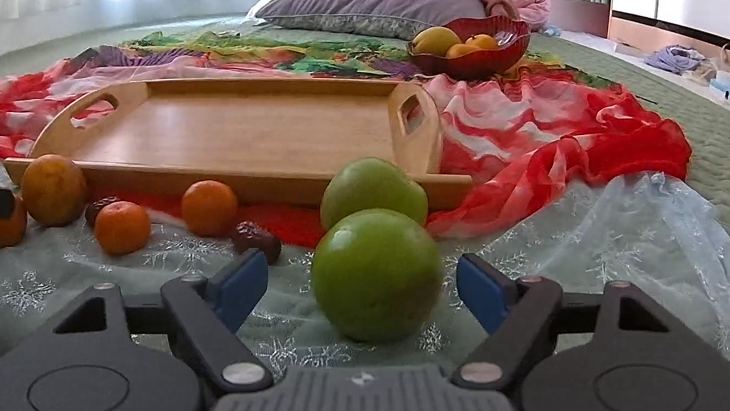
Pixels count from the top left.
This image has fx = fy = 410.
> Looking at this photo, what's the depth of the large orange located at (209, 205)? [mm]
227 mm
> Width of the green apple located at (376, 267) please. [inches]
2.1 in
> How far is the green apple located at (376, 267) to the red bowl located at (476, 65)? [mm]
508 mm
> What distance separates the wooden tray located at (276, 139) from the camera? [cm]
34.5 cm
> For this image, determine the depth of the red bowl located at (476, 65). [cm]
59.3 cm
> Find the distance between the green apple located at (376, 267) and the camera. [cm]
14.8 cm
